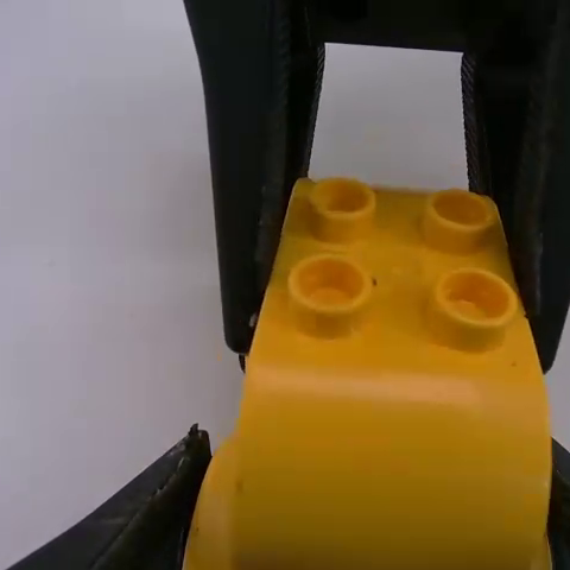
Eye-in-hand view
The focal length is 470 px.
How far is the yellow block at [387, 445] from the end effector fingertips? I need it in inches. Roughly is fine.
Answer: Estimated at 2 inches.
